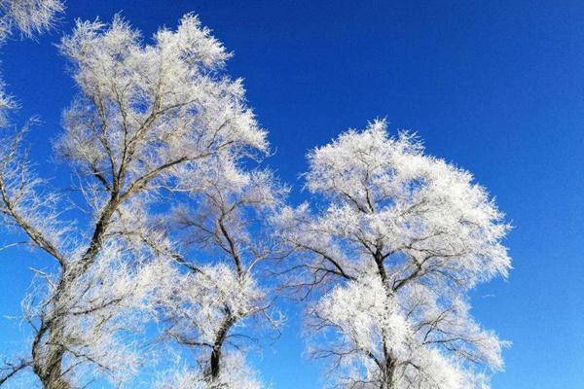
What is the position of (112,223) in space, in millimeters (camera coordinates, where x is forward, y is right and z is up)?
(10828, -4038, -646)

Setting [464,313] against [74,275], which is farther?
[464,313]

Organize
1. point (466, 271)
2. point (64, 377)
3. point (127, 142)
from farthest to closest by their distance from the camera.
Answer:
point (466, 271)
point (127, 142)
point (64, 377)

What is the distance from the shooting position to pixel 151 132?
12.2 m

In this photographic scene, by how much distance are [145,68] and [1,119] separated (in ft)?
12.0

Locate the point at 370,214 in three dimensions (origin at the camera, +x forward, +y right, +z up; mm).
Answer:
(13797, 2245, -572)

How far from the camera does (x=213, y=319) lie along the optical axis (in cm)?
1262

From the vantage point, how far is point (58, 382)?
22.6 ft

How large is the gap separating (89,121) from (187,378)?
21.4 ft

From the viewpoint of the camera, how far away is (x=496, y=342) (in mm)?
14109

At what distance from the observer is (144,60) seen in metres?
11.6

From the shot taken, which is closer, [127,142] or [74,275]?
[74,275]

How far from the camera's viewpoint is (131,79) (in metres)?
11.3

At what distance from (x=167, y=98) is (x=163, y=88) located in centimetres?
33

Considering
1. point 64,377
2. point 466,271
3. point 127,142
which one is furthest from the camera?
point 466,271

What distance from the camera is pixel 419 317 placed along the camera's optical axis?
15211 mm

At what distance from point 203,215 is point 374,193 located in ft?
18.5

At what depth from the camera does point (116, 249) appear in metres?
7.46

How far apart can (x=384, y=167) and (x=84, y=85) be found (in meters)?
8.74

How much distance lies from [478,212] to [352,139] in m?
4.37

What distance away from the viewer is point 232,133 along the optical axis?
1284 cm

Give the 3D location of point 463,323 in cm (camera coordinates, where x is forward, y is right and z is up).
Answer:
(1480, 528, -396)

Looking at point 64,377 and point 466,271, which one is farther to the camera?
point 466,271
